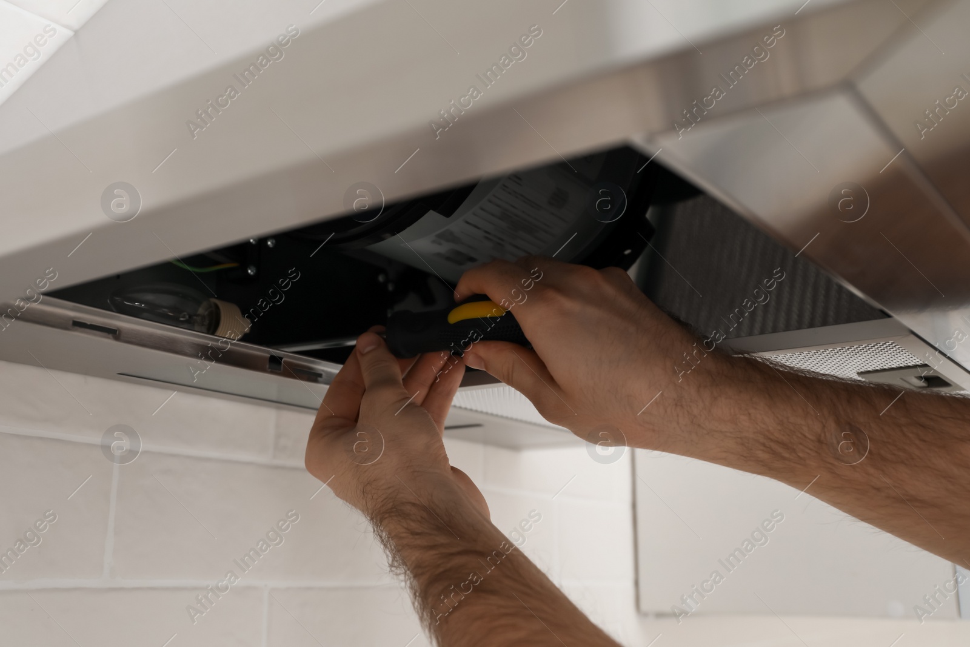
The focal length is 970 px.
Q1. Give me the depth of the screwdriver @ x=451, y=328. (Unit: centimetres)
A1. 53.4 cm.

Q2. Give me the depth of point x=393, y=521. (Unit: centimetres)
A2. 53.9 cm.

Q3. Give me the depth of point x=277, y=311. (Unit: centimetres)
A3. 61.2 cm.

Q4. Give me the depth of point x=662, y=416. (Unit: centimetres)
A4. 56.0 cm.

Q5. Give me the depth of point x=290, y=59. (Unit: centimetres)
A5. 34.3 cm.

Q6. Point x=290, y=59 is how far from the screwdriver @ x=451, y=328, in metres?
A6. 0.220 m.

